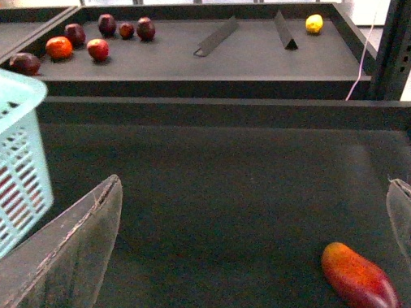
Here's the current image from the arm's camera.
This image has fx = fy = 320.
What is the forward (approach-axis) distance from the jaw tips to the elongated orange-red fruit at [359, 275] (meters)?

About 0.194 m.

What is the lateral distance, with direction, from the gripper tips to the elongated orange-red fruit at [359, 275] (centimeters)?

17.1 cm right.

